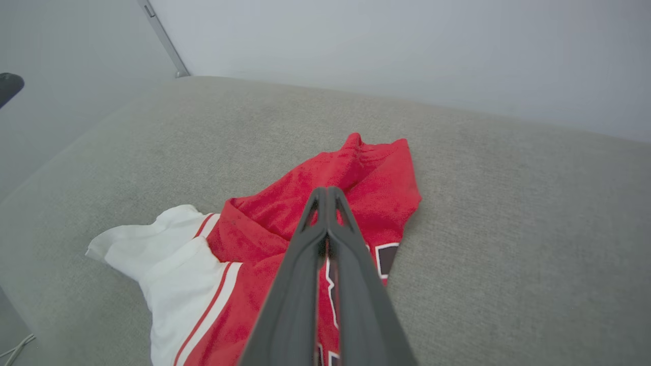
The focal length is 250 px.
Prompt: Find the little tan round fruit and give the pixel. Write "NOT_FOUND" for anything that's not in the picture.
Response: NOT_FOUND

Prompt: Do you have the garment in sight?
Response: yes

